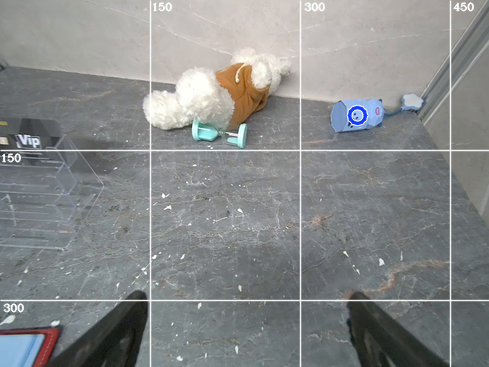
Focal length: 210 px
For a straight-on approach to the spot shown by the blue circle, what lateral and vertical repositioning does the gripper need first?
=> Move the gripper 0.220m right and 0.017m up.
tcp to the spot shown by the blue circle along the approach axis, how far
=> About 0.357m, forward only.
